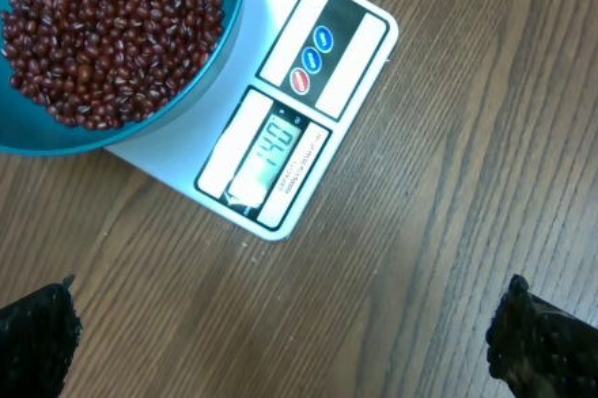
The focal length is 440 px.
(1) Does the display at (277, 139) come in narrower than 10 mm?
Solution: No
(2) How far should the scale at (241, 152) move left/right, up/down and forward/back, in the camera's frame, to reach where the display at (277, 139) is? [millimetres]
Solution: Right: 21 mm / up: 8 mm / forward: 1 mm
